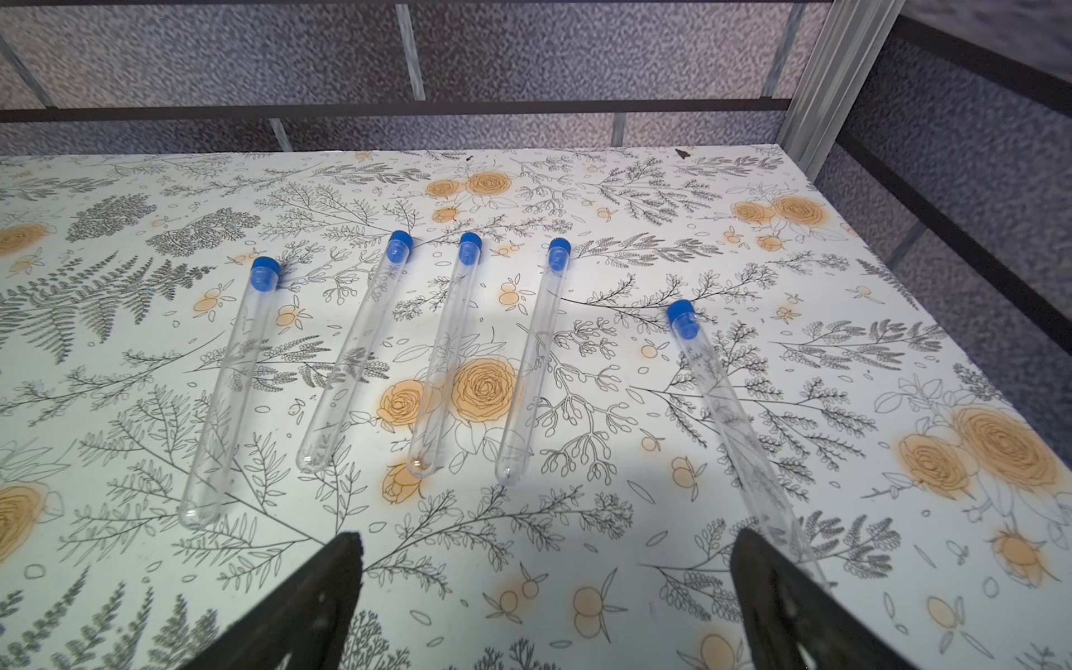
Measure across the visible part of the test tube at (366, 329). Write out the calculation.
True size ~ 15.6 cm
Opposite edges: (310, 473), (405, 232)
Apparent size = sqrt((405 - 310)**2 + (473 - 232)**2) = 259 px
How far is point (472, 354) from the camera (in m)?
0.216
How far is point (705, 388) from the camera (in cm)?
20.2
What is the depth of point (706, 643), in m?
0.135
